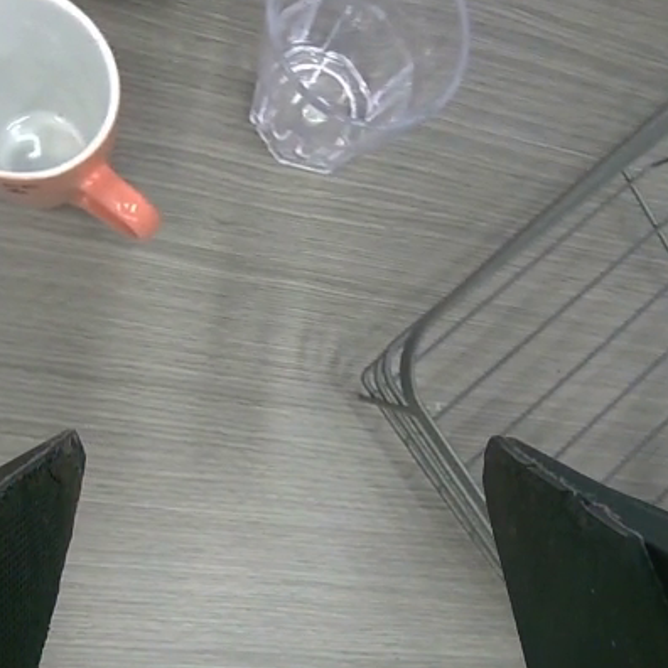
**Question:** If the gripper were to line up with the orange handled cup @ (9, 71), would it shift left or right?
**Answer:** Easy: left.

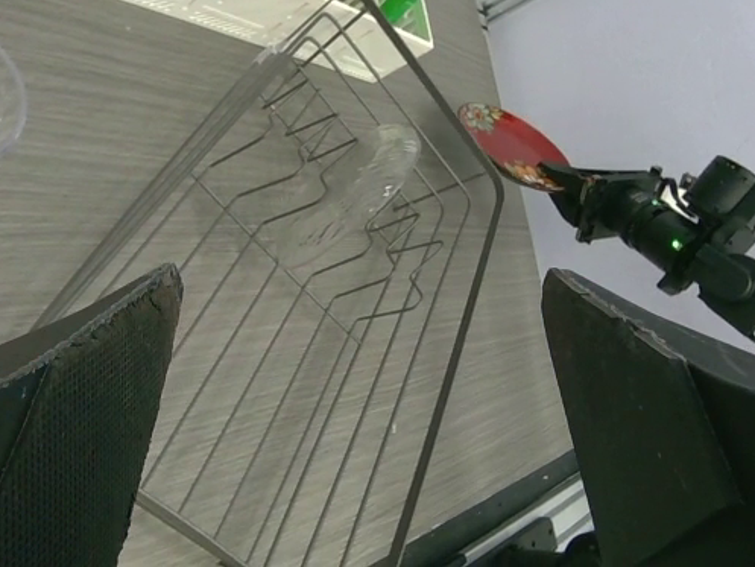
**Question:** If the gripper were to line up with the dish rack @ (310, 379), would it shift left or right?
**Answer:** Easy: left.

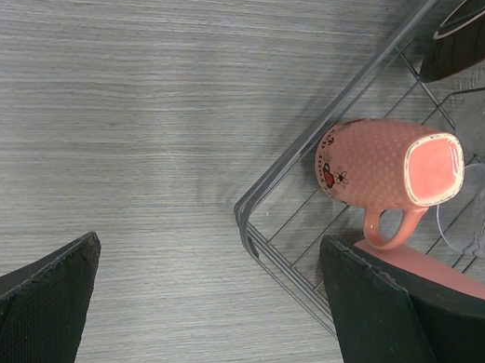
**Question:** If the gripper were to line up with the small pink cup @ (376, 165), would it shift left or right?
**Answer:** Easy: right.

